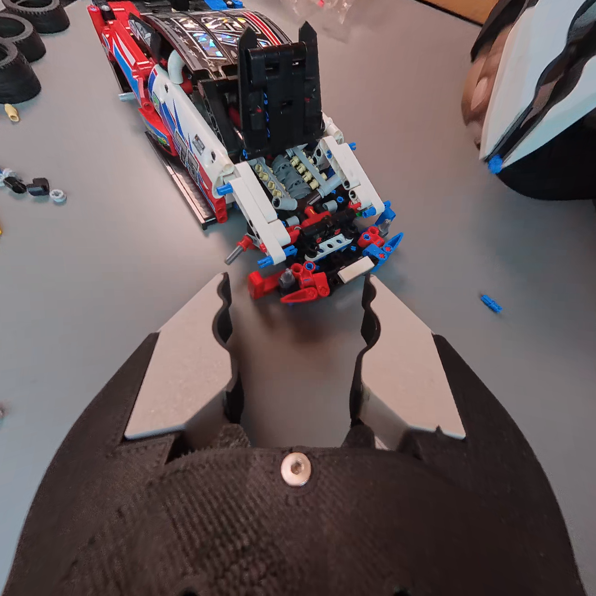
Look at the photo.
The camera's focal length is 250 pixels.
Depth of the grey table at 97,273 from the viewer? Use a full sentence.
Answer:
The z-distance from the camera to the grey table at 97,273 is 152 mm.
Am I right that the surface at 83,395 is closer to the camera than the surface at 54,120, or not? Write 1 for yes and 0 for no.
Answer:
1
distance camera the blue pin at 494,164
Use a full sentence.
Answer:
In this image, the depth of the blue pin at 494,164 is roughly 135 mm.
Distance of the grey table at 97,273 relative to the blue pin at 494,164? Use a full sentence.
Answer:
The straight-line distance between the blue pin at 494,164 and the grey table at 97,273 is 237 mm.
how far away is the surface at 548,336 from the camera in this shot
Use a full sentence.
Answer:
The camera depth at the surface at 548,336 is 192 mm.
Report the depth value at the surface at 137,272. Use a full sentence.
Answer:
The range from the camera to the surface at 137,272 is 157 mm.
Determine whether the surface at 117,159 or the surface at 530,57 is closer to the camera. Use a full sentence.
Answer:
Between the surface at 117,159 and the surface at 530,57, the one that comes first in depth is the surface at 530,57.
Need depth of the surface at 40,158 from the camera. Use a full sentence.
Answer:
The surface at 40,158 appears at a camera distance of 176 mm.
